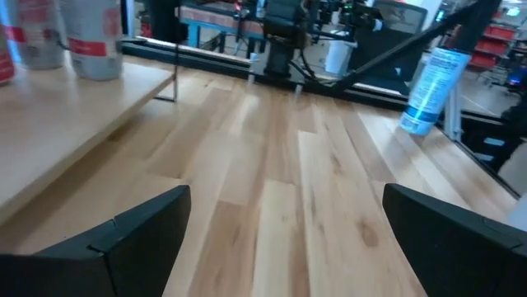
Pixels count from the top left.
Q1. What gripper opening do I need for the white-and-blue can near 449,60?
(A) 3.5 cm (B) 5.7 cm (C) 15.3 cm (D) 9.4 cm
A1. (B)

